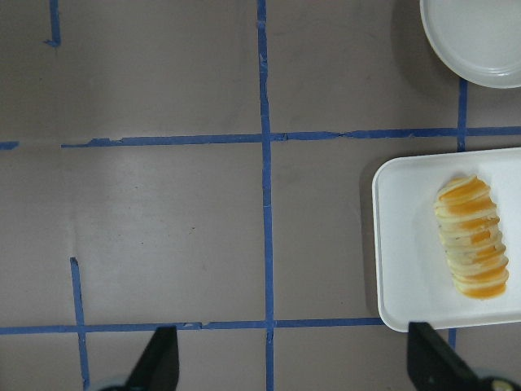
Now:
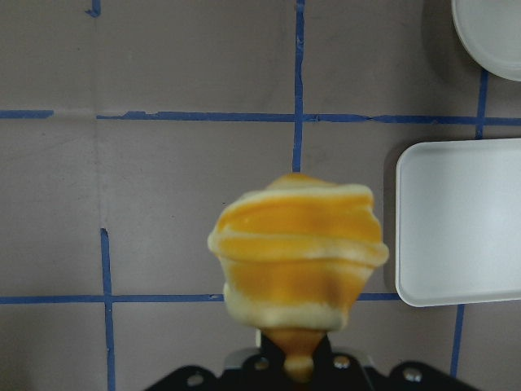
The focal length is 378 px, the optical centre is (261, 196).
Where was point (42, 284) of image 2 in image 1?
[16, 315]
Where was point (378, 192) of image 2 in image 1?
[355, 212]
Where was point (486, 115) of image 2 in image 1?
[467, 125]
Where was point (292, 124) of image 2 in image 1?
[260, 144]
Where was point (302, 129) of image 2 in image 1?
[270, 148]
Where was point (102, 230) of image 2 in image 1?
[71, 259]
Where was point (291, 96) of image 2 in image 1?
[257, 116]
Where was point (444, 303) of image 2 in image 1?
[433, 327]
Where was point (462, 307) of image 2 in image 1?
[454, 331]
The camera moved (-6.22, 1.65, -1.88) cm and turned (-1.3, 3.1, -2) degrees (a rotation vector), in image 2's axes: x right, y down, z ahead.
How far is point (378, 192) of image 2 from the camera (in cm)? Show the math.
In image 1: (355, 212)
Lens distortion: small
Without the rotation = (355, 212) rotated by (1.3, -3.1, 2) degrees = (333, 206)
Shift in x = 333 − 378 = -45 px
Pixels from centre = 333 − 261 = 72 px
Depth = (focal length × move right − pixels from centre × move ahead) ÷ shift = (378 × (-6.22) − 72 × (-1.88)) ÷ (-45) = (-2351.16 − (-135.36)) ÷ (-45) = -2215.8 ÷ (-45) = 49.2 cm
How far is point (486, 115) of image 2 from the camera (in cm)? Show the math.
In image 1: (467, 125)
Lens distortion: small
Without the rotation = (467, 125) rotated by (1.3, -3.1, 2) degrees = (444, 125)
Shift in x = 444 − 486 = -42 px
Pixels from centre = 444 − 261 = 183 px
Depth = (focal length × move right − pixels from centre × move ahead) ÷ shift = (378 × (-6.22) − 183 × (-1.88)) ÷ (-42) = (-2351.16 − (-344.04)) ÷ (-42) = -2007.12 ÷ (-42) = 47.8 cm
